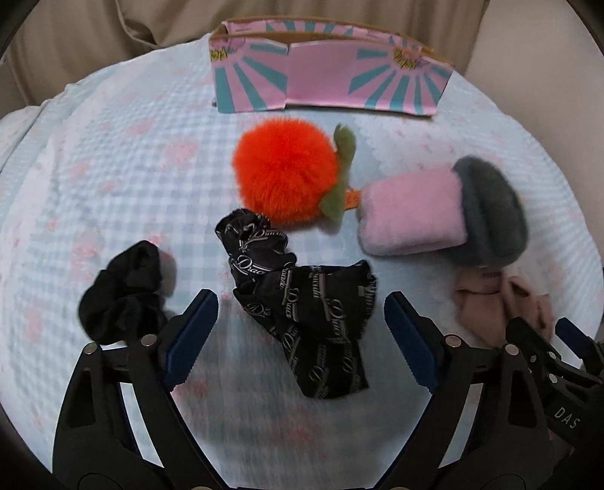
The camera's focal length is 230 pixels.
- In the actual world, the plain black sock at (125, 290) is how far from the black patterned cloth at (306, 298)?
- 4.7 inches
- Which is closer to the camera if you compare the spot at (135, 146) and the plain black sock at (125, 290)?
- the plain black sock at (125, 290)
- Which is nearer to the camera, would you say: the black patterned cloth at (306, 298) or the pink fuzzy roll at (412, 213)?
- the black patterned cloth
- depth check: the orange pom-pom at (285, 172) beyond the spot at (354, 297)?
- yes
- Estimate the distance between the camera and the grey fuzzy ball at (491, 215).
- 4.7 inches
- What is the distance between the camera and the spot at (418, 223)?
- 5.2 inches
